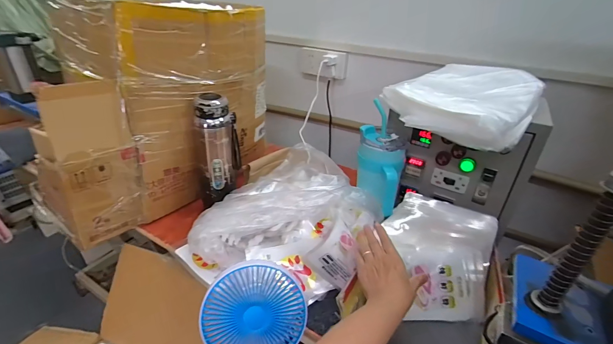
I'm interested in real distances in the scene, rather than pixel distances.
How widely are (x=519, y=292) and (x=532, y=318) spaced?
0.122ft

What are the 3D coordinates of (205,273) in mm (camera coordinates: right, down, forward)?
(-215, 218, 661)

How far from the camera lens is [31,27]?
1.177 metres

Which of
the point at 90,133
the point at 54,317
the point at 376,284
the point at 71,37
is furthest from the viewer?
the point at 54,317

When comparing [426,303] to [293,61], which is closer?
[426,303]

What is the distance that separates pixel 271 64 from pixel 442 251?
3.220 feet

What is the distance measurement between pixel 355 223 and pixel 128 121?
0.534 metres

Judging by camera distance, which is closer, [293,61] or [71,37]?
[71,37]

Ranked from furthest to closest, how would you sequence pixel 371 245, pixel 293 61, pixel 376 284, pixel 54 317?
pixel 54 317, pixel 293 61, pixel 371 245, pixel 376 284

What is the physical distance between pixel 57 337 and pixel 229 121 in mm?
763

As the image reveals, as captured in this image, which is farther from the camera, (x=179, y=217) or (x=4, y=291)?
(x=4, y=291)

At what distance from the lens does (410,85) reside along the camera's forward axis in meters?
0.633

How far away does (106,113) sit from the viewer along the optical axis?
24.21 inches

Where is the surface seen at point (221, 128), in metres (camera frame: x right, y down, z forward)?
(-0.196, -0.100, 0.708)

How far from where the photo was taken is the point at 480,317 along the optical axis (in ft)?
1.787

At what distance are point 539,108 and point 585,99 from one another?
0.571ft

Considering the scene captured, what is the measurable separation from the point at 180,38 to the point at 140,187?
0.348 m

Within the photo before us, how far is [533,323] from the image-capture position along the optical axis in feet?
1.063

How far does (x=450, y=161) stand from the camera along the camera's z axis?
26.08 inches

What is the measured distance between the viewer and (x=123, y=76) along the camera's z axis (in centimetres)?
61.8

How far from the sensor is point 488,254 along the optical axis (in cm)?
60.5

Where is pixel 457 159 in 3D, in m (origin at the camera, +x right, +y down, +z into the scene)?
(0.321, -0.026, 0.651)

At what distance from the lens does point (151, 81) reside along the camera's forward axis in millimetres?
651
